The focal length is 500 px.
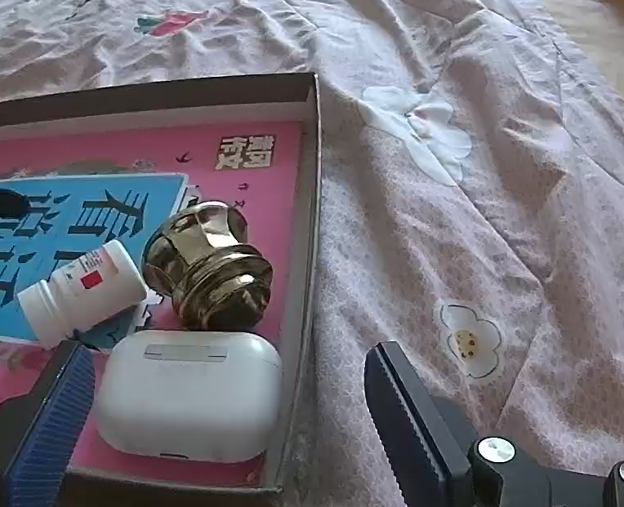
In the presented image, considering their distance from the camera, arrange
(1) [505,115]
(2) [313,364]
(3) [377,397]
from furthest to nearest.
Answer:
1. (1) [505,115]
2. (2) [313,364]
3. (3) [377,397]

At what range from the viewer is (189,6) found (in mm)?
445

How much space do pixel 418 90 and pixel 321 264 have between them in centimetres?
18.5

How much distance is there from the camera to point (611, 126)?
0.295m

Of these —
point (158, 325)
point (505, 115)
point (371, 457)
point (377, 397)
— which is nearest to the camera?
point (377, 397)

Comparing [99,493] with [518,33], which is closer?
[99,493]

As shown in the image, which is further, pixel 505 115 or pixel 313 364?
pixel 505 115

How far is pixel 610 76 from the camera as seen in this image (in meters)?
0.354

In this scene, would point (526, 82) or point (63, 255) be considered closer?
point (63, 255)

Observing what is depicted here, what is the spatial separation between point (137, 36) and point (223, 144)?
213 millimetres

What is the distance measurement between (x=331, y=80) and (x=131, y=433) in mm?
241

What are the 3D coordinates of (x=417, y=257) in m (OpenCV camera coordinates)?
(0.044, 0.002, 0.204)

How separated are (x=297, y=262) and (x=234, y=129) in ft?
0.385

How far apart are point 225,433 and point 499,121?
0.226 metres

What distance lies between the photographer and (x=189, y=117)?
289 millimetres

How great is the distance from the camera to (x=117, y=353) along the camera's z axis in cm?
15.4

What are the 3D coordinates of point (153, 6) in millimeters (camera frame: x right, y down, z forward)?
(-156, -251, 450)

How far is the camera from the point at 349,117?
0.893 feet

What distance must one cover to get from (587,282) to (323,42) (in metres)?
0.262

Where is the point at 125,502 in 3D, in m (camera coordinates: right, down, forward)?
(-0.052, 0.075, 0.130)

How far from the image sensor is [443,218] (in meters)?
0.222

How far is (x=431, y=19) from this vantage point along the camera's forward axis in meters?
0.388

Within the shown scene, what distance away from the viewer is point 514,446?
0.081 metres
